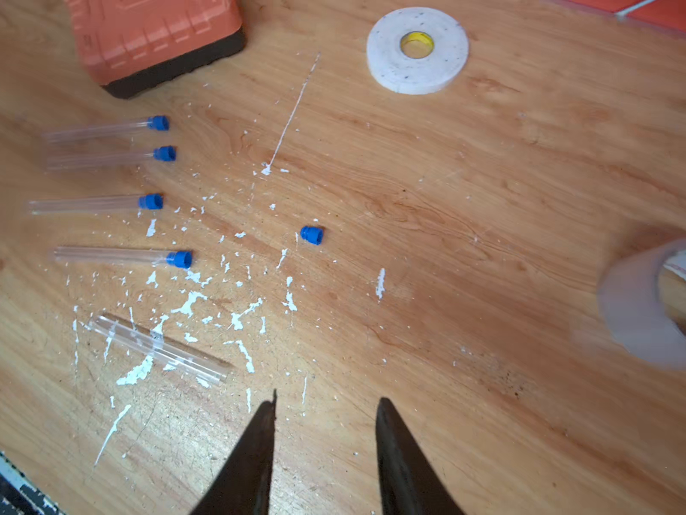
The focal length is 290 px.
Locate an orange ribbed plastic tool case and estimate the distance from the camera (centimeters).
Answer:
(155,40), 31.6 centimeters

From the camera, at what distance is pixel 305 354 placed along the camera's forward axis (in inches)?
10.60

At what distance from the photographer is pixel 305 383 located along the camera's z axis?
0.861ft

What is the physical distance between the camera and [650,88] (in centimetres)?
34.7

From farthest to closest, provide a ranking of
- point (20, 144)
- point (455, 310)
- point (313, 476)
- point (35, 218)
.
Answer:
1. point (20, 144)
2. point (35, 218)
3. point (455, 310)
4. point (313, 476)

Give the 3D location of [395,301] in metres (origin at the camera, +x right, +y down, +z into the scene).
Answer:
(0.049, 0.039, 0.282)

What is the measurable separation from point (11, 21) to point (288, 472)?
705mm

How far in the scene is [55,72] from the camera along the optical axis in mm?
373

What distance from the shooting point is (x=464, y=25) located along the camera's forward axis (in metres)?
0.381

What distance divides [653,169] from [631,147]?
0.095 feet

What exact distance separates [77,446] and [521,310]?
42.0cm

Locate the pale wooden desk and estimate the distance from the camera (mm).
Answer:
(503, 179), 317 mm

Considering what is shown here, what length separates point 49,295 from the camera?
0.941 feet

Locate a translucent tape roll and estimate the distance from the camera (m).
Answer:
(631, 303), 0.251 m

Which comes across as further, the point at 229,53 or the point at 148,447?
the point at 229,53

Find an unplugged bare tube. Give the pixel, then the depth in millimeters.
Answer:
[160, 351], 271 millimeters

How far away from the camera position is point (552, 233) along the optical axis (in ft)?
0.981

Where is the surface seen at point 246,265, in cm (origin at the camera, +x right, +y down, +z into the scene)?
(-10.1, 0.8, 29.3)

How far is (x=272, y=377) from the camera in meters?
0.264

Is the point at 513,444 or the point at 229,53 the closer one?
the point at 513,444

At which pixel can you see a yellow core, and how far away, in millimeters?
(418, 39), 371 millimeters

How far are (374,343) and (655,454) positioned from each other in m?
0.231
